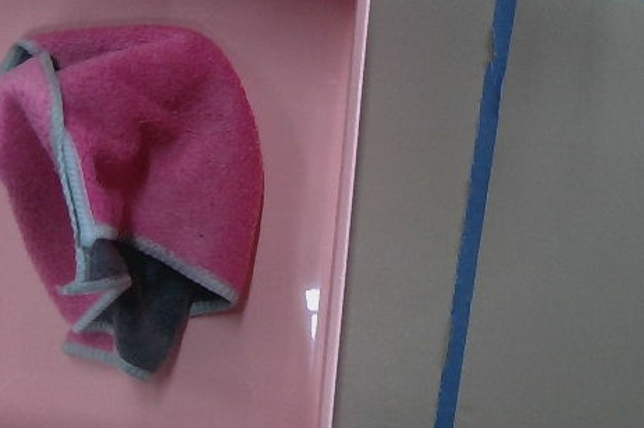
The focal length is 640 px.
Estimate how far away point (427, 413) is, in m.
0.345
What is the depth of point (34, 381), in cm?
34.9
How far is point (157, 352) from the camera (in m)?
0.326
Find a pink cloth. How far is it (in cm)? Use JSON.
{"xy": [116, 132], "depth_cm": 28.4}
